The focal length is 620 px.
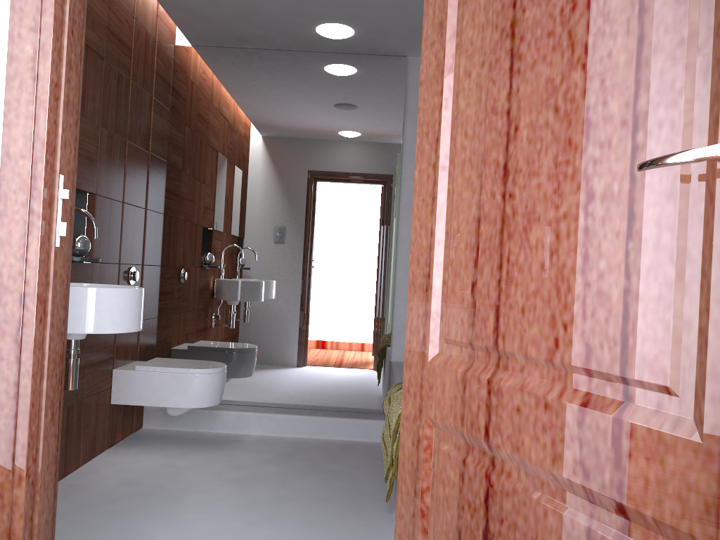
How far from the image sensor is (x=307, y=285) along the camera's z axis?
3.81 metres

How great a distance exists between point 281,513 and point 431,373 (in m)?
1.71

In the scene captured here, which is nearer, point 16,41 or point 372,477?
point 16,41

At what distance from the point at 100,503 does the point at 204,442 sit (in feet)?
3.14

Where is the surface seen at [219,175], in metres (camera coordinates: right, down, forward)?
(-0.86, -0.58, 3.83)

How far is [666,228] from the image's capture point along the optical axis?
2.09ft

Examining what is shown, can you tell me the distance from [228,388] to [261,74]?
1.93m

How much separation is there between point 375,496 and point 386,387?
1097mm

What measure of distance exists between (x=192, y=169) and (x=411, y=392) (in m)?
3.07

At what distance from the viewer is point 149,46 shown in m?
3.45

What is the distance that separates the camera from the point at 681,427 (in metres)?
0.61

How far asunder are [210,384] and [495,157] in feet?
8.63

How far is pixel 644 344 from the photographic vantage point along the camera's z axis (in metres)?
0.65

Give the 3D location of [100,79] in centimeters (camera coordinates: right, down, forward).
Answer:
(-120, -88, 289)

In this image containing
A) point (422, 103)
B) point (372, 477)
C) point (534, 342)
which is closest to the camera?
point (534, 342)

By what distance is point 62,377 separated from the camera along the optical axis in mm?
1302

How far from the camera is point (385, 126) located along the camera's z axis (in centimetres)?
381

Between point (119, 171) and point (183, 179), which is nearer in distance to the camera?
point (119, 171)

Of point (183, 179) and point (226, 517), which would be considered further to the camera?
point (183, 179)

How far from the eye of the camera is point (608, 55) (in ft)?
2.37

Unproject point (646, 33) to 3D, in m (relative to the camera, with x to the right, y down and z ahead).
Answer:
(0.31, -0.26, 0.67)

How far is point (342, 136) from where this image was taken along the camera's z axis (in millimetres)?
3816

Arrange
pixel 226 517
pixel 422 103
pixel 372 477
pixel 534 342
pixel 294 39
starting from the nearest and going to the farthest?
pixel 534 342
pixel 422 103
pixel 226 517
pixel 372 477
pixel 294 39
